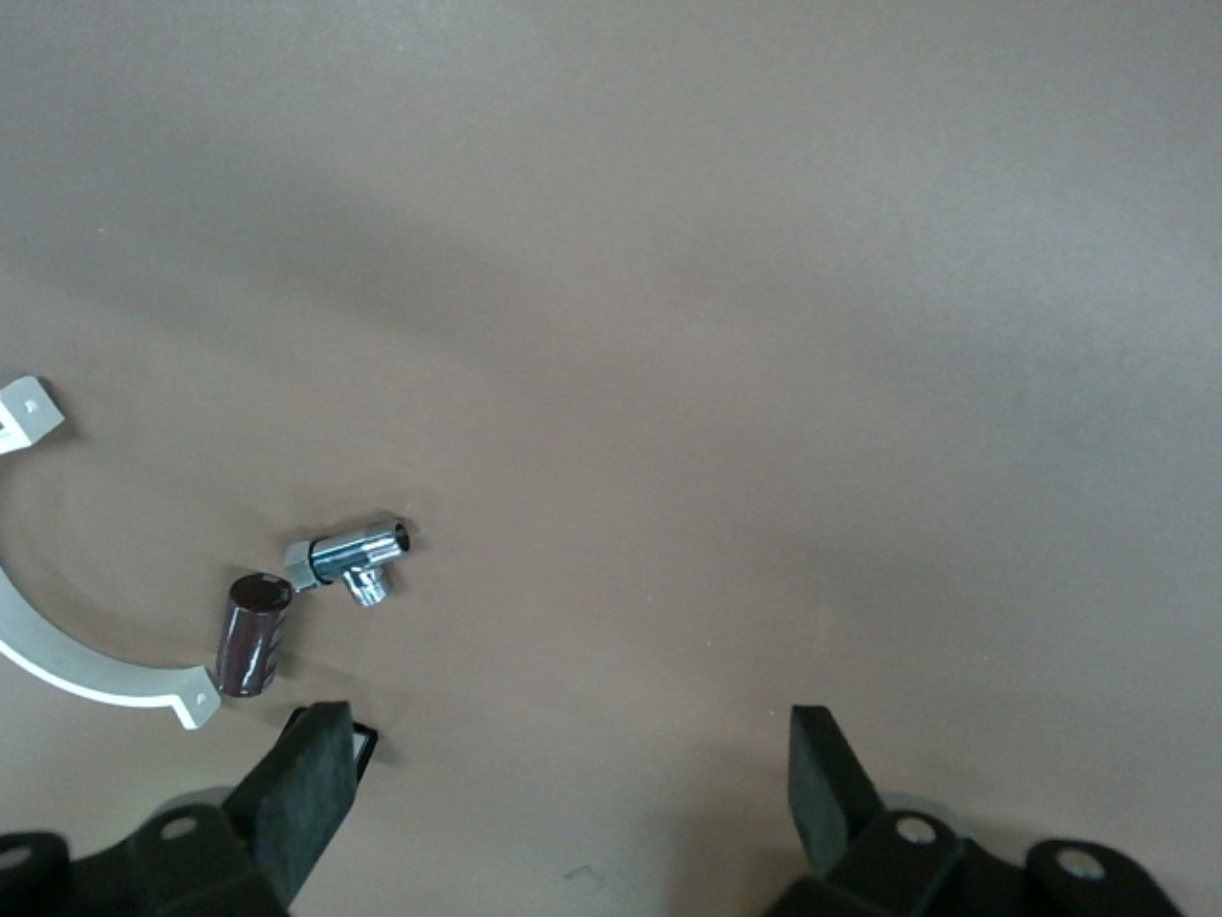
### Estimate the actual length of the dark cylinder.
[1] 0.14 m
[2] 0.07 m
2

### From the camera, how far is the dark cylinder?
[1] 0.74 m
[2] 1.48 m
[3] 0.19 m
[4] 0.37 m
4

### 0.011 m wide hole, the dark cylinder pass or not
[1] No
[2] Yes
1

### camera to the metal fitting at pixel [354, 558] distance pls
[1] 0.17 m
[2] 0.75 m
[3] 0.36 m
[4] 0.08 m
3

